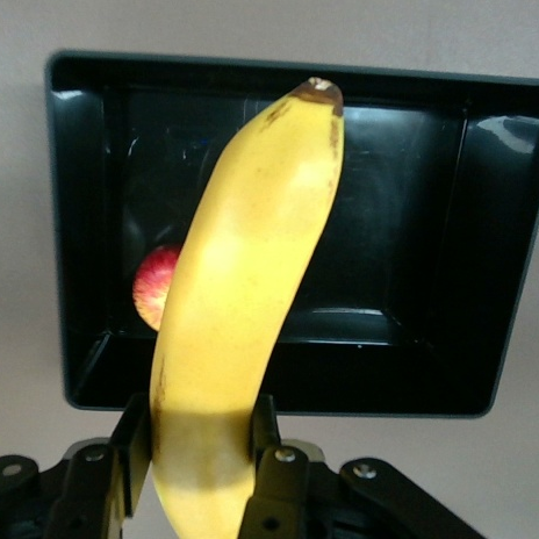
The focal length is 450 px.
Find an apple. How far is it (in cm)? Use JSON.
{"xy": [158, 286], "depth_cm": 33.7}
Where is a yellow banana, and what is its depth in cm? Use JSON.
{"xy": [250, 271], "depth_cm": 12.1}
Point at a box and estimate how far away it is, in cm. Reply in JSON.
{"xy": [520, 236], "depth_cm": 31.2}
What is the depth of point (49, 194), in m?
0.379
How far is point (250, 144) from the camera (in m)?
0.120
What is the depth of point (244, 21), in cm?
34.5
